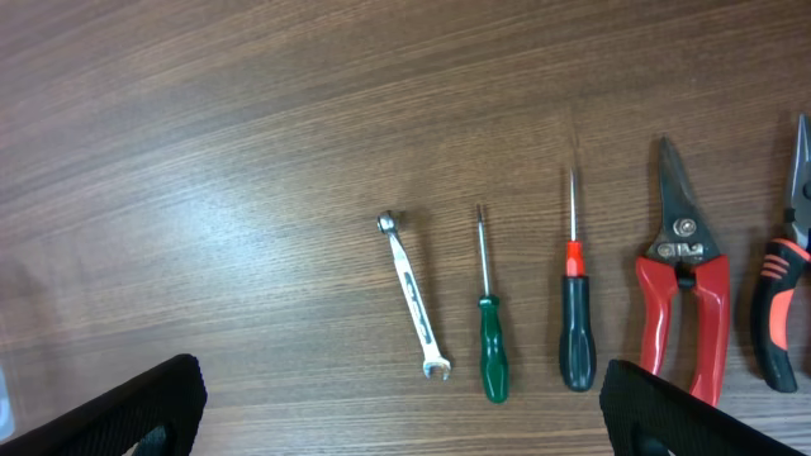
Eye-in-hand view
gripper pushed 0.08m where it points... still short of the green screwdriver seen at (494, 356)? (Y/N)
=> Y
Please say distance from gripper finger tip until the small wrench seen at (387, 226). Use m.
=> approx. 0.190m
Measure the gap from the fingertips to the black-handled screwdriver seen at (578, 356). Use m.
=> approx. 0.210m
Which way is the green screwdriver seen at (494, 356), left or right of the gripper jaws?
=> right
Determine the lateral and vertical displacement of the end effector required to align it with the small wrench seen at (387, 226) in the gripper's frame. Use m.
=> left: 0.011m / down: 0.045m
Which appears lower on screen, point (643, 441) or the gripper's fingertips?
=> point (643, 441)
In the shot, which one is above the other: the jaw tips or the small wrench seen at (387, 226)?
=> the small wrench seen at (387, 226)
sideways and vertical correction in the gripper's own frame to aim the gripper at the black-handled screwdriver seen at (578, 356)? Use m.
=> right: 0.113m / down: 0.115m
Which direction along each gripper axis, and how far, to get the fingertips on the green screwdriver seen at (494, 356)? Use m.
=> right: 0.062m / down: 0.125m / forward: 0.146m
